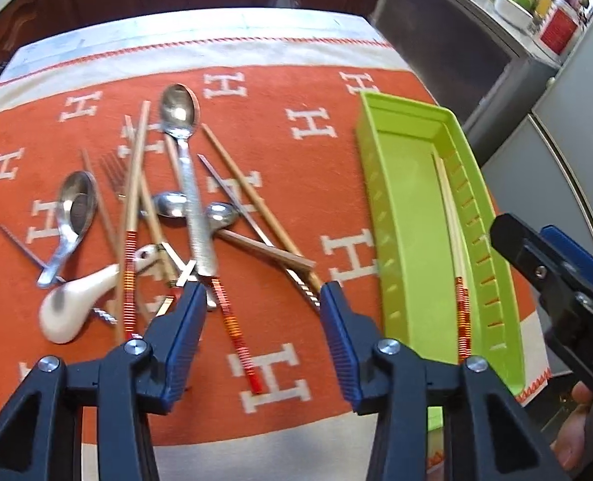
Find a long steel spoon. Give the pixel, then the depth in centimeters.
(187,171), 24 cm
Do you have the white ceramic spoon in sight? True or false?
True.
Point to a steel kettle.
Steel kettle not found.
Is it the case that the spot at pixel (173,435) is closer to the camera than the spot at pixel (66,37)? True or false?
True.
How far is the spot at pixel (407,28) from me, looking through this camera?
74 cm.
